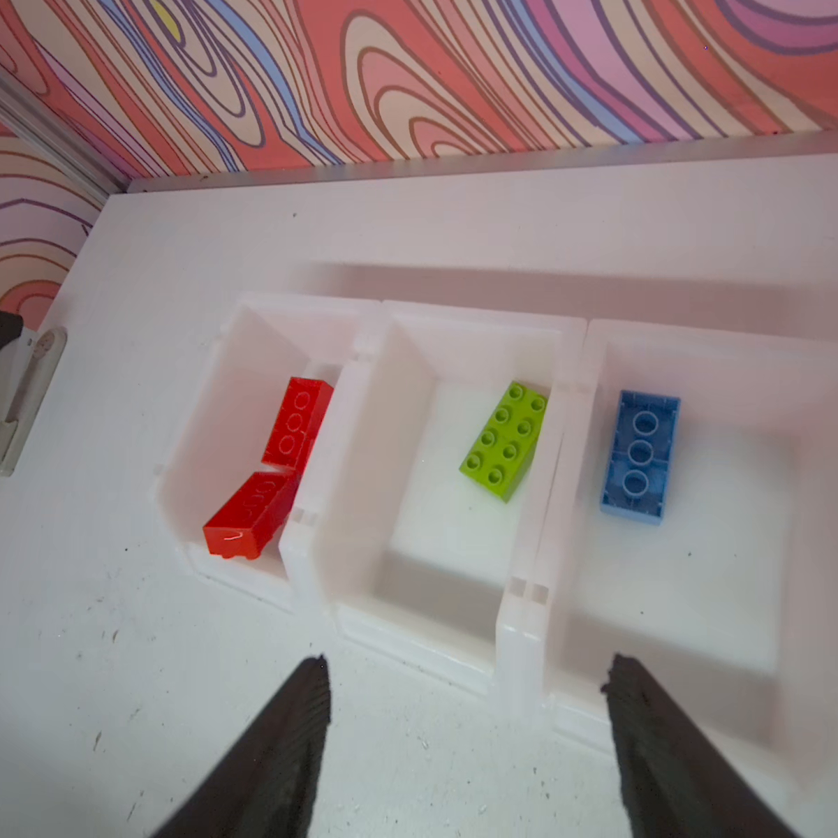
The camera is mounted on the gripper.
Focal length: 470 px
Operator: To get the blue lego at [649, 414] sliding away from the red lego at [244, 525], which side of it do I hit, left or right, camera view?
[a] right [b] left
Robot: b
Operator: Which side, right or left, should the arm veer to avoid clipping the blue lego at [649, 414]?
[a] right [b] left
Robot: b
